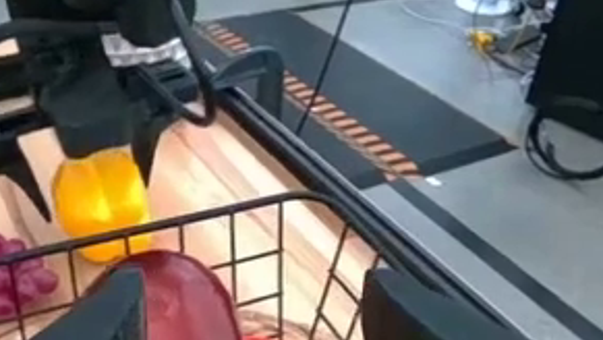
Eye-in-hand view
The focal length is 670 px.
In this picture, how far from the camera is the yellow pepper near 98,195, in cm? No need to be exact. Roughly 47cm.
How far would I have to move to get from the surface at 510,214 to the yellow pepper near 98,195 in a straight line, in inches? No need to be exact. 69in or so.
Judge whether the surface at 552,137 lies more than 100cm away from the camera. yes
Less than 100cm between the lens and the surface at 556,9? no
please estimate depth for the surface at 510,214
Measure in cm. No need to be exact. Roughly 207cm.
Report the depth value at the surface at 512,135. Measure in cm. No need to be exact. I'd say 249cm.
